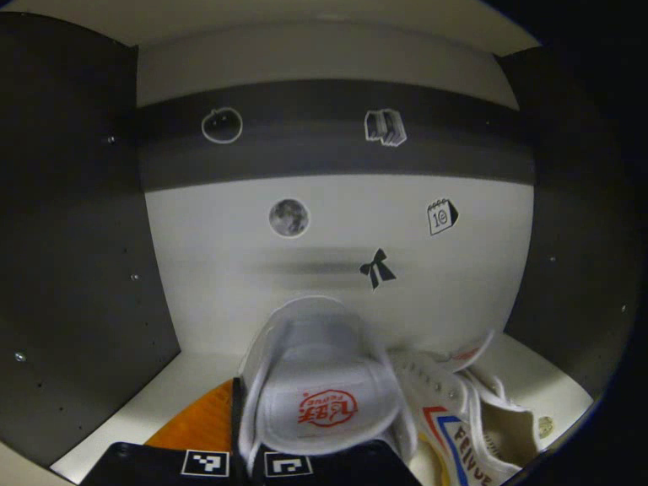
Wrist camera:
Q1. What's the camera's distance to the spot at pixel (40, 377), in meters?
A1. Depth: 0.07m.

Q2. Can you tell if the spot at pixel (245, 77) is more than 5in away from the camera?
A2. yes

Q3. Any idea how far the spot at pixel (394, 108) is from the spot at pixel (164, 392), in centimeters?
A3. About 41cm.

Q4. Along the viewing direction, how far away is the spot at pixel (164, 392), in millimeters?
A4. Roughly 202mm.

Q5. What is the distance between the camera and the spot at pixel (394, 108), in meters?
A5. 0.24m or so.

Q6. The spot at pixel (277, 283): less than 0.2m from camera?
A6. no

